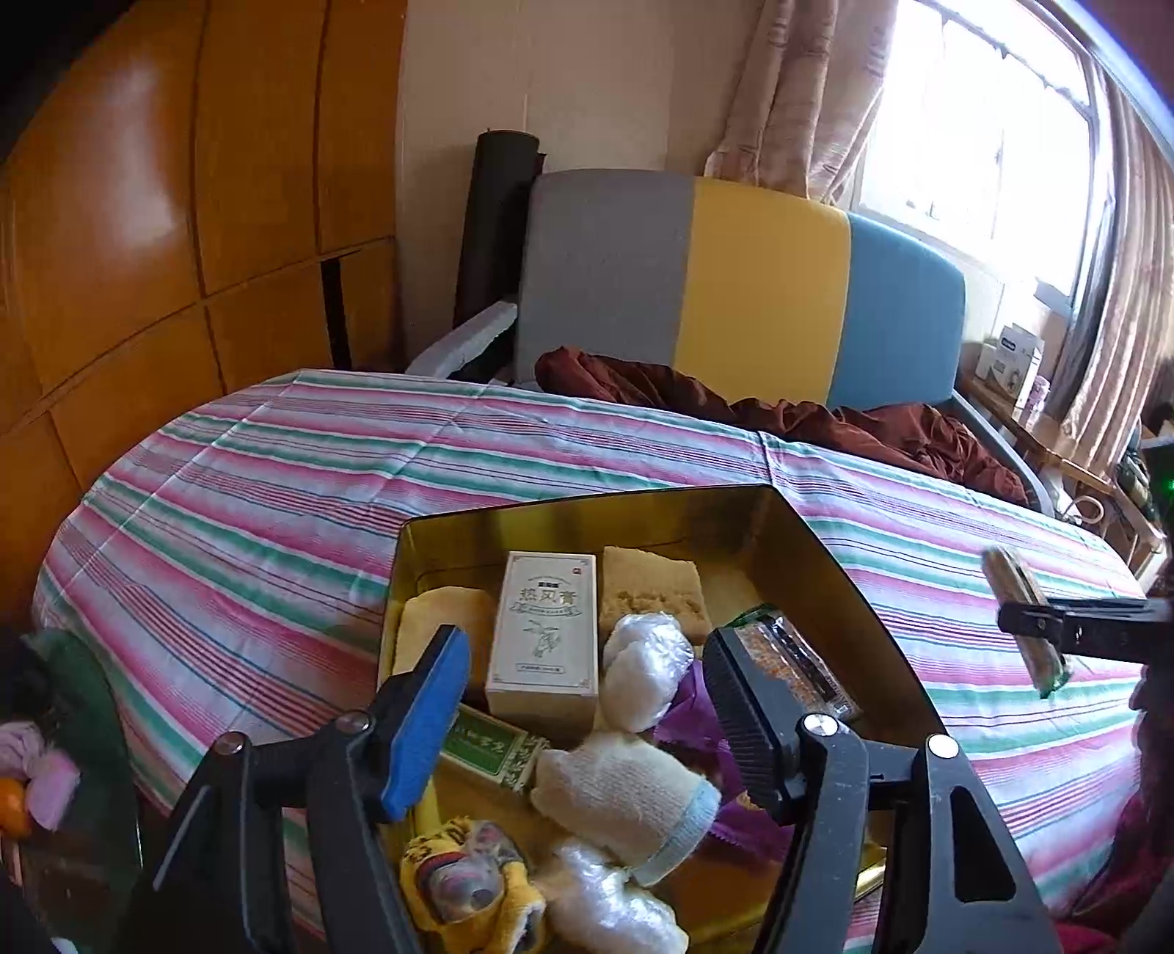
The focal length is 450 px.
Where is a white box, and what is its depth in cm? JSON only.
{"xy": [544, 660], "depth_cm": 20.6}
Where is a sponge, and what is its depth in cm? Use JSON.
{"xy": [642, 581], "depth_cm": 27.3}
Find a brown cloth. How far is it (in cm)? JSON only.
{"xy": [915, 439], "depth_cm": 58.6}
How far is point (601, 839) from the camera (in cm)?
15.1
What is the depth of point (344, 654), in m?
0.256
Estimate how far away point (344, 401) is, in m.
0.535
